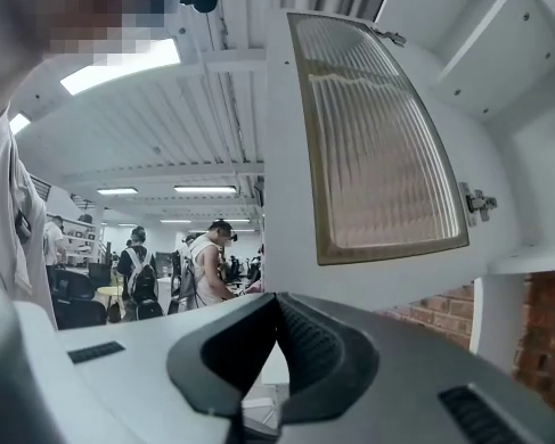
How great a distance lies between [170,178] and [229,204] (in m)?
1.247

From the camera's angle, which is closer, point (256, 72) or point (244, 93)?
point (256, 72)

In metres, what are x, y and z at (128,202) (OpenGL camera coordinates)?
(-3.174, 0.370, -2.961)

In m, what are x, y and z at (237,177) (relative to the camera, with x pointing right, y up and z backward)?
(-0.725, 0.813, -3.003)

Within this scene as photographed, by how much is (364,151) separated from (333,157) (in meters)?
0.043

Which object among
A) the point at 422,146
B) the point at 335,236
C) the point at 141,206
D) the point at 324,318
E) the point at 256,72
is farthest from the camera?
the point at 141,206

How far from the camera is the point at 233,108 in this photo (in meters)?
1.718

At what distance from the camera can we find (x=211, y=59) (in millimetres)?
990

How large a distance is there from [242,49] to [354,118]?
1.609m

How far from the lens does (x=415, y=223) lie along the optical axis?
0.160 meters

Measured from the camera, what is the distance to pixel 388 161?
17.7cm

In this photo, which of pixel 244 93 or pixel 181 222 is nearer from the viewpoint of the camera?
pixel 244 93

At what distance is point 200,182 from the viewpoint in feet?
10.126

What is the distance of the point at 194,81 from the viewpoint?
1281mm

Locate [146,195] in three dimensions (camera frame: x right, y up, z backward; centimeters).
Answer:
(-277.3, 52.5, -309.0)

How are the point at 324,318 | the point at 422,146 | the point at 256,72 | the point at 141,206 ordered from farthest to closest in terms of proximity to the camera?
the point at 141,206, the point at 256,72, the point at 422,146, the point at 324,318

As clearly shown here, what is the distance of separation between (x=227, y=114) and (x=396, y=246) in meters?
2.211

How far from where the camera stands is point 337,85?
190 mm

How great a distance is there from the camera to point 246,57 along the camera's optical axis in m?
1.019

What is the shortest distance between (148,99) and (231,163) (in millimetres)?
1637

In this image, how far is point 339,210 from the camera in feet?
0.507

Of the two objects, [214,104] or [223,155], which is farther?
[223,155]

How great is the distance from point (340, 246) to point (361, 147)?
0.387 feet
